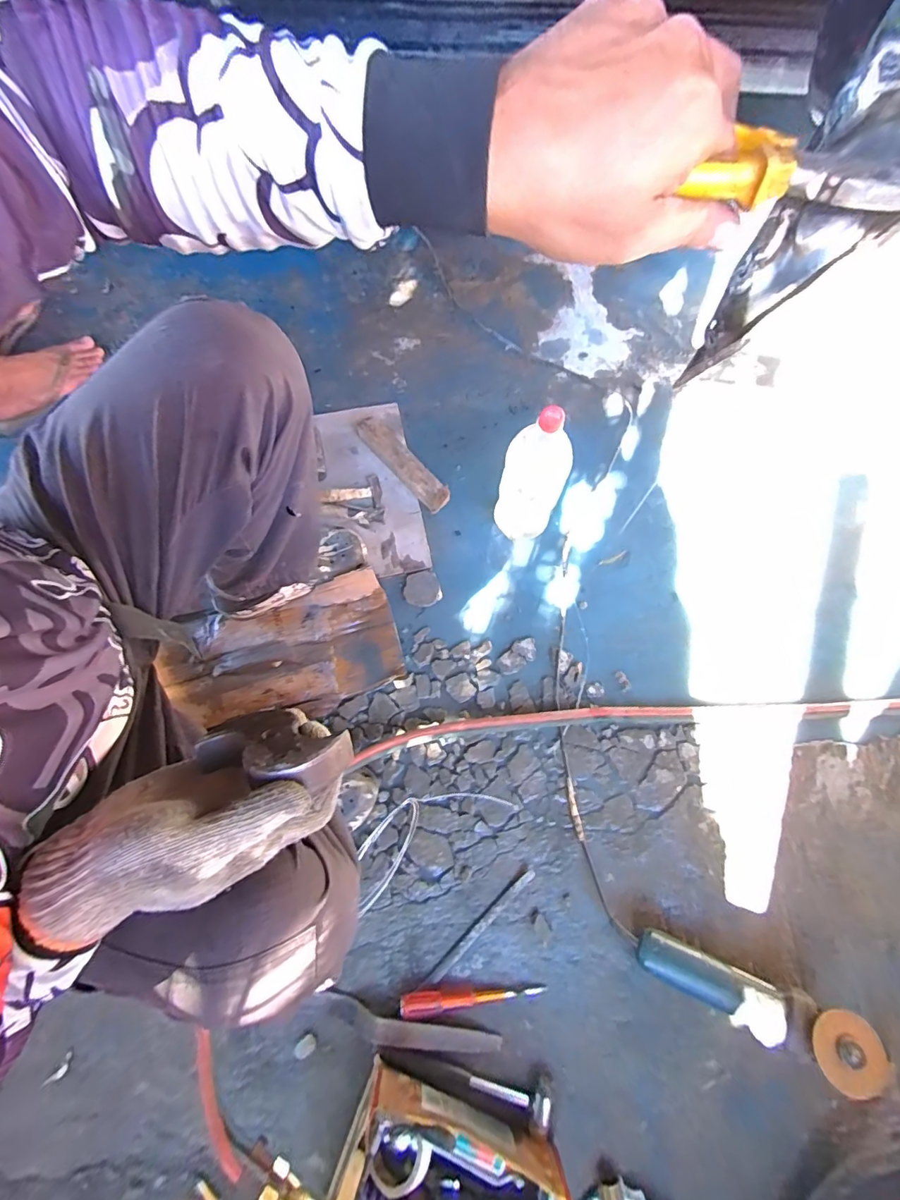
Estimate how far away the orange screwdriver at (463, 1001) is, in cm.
63.3
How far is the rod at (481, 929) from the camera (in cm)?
66.9
